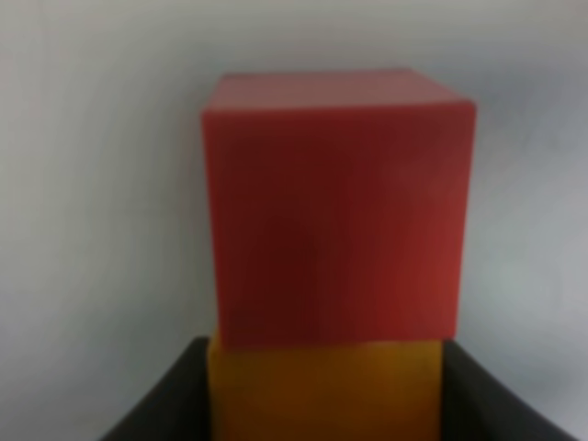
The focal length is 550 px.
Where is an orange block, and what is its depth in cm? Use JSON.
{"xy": [322, 377], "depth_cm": 10.1}
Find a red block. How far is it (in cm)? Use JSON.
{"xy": [336, 208], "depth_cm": 8.9}
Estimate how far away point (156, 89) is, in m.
0.11
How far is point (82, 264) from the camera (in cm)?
12.5
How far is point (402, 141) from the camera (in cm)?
8.6
